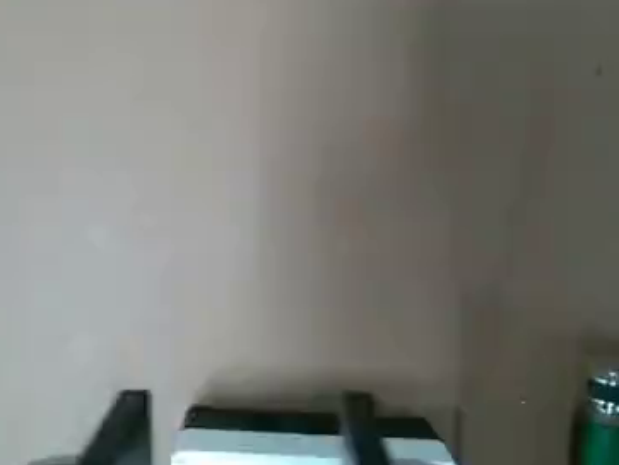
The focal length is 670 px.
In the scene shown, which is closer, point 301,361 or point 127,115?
point 127,115

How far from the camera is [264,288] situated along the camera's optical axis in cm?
44.5

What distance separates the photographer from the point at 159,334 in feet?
1.462

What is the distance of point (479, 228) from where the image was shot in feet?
1.470

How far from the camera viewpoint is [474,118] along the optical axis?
43.7 cm

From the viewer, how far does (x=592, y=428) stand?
16.26 inches

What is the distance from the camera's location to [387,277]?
44.9cm

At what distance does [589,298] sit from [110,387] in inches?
13.03

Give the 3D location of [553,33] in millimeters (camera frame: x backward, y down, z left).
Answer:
(-433, -130, -159)

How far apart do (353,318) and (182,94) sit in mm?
187

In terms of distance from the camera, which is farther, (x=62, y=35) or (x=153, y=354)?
(x=153, y=354)

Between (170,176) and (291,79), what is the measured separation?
101 millimetres

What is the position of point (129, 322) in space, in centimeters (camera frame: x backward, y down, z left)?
(-44.3, 6.0, 12.1)

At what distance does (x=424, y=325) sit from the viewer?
1.494ft

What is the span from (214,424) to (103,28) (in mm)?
265

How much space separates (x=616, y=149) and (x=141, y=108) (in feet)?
1.034

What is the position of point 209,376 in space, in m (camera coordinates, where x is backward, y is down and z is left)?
(-0.452, 0.098, 0.068)

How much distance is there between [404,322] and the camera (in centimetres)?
45.4

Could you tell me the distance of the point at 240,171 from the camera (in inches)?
17.05

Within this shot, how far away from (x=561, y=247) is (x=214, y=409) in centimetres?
25.9
